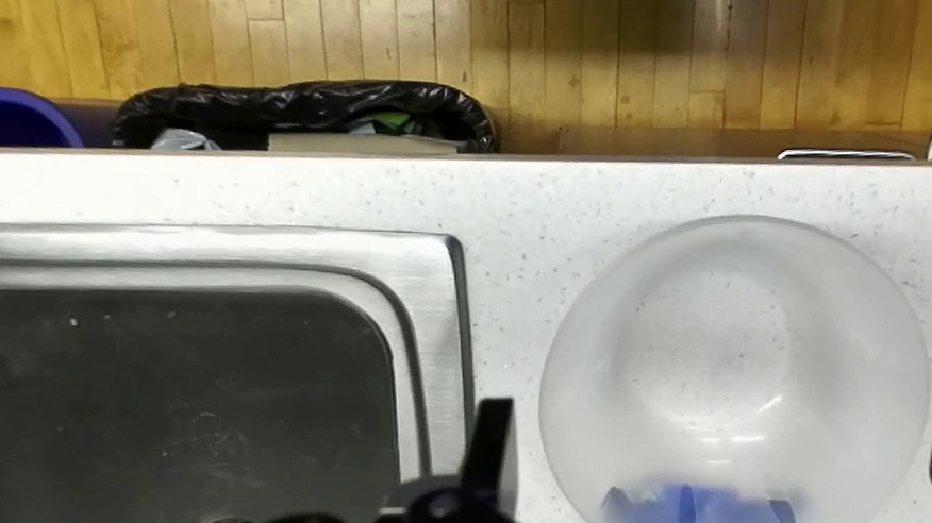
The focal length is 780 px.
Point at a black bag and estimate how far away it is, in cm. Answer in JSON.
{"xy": [234, 115], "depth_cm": 77.7}
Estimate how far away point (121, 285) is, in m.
0.44
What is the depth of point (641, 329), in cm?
47.5
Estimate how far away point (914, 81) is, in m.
1.25
